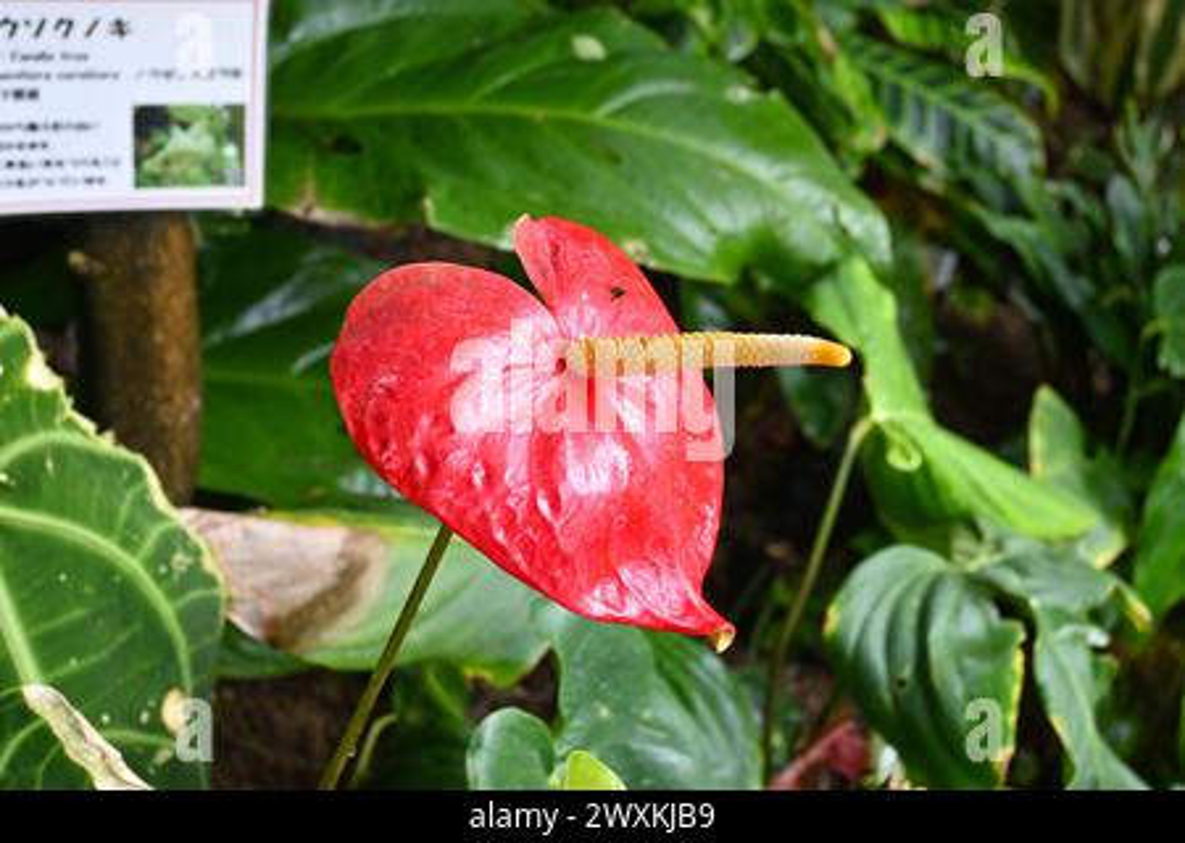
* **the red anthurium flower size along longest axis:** 134 millimeters.
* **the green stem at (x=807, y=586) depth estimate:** 1058 millimeters.
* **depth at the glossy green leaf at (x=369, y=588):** 862 millimeters.
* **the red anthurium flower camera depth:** 668 millimeters.
